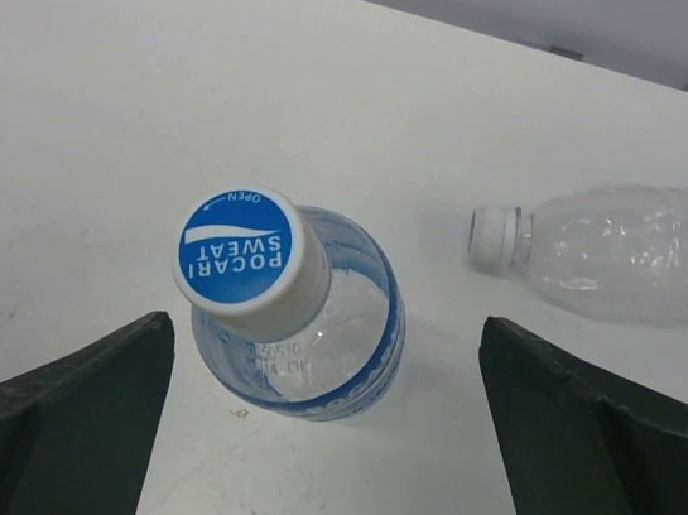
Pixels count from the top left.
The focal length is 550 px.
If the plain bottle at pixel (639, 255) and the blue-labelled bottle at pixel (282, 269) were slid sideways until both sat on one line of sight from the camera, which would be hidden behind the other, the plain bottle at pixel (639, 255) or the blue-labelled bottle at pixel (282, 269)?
The plain bottle.
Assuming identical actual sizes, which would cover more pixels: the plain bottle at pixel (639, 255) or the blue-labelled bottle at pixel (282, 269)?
The blue-labelled bottle.
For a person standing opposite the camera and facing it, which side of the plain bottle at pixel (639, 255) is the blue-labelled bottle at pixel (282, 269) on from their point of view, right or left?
Right.
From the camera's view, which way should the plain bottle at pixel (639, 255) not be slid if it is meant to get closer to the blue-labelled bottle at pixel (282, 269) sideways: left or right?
Right.
